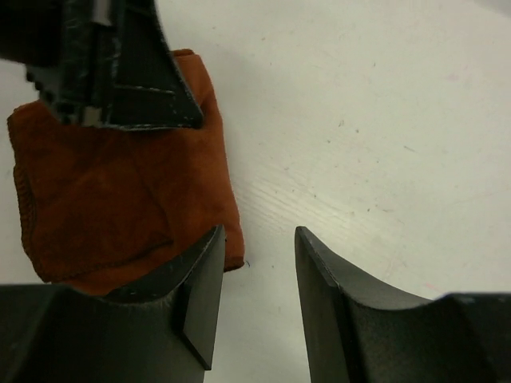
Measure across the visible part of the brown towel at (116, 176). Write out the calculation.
True size ≈ 15.3 cm
Opposite edges: (18, 196), (225, 156)
Apparent size = sqrt((225 - 18)^2 + (196 - 156)^2) = 211 px
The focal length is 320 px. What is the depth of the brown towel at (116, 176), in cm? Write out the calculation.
Distance = focal length * true size / apparent size = 320 * 15.3 / 211 = 23.2 cm
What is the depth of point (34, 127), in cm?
22.7
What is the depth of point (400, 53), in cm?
28.2
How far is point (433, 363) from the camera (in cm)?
3.7
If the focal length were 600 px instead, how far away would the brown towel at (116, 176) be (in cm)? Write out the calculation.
Distance = focal length * true size / apparent size = 600 * 15.3 / 211 = 43.5 cm
